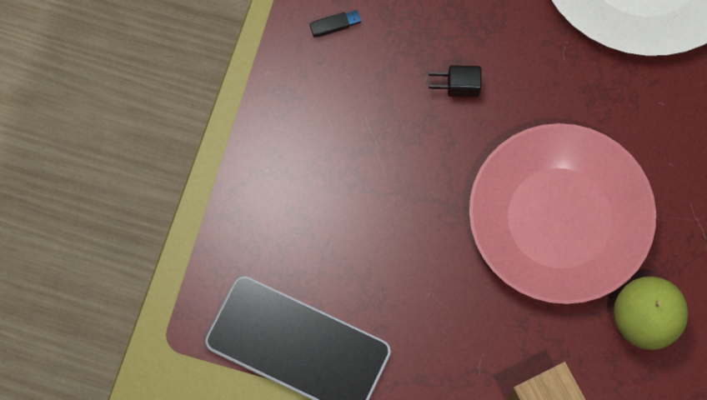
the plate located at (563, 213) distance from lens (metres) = 1.52
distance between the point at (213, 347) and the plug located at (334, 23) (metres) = 0.33
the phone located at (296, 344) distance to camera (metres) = 1.48
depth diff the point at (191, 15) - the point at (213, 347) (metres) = 0.78
